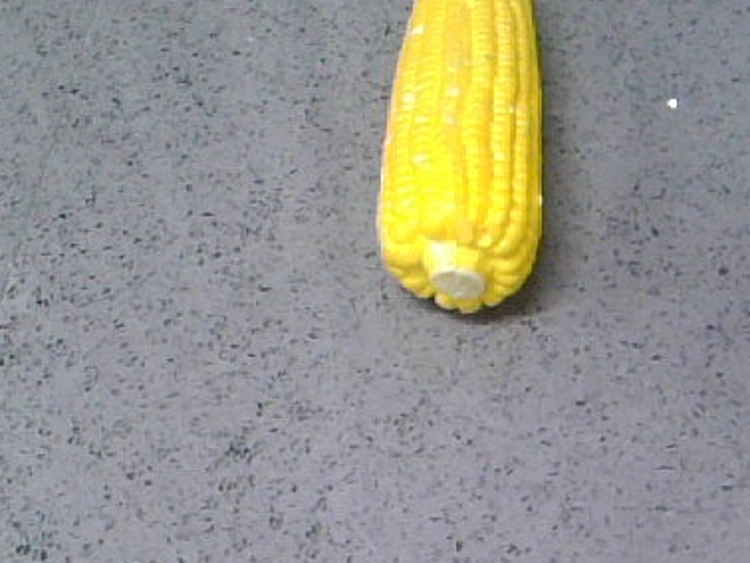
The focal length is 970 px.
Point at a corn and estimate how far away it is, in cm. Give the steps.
Location: (459, 197)
Opposite edges: (387, 133), (540, 133)
Apparent span = 540 - 387 = 153 px
True span ~ 4.9 cm
Depth = focal length * true span / apparent span = 970 * 4.9 / 153 = 31.1 cm
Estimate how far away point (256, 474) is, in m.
0.286
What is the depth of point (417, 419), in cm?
29.6
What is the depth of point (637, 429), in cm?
29.6
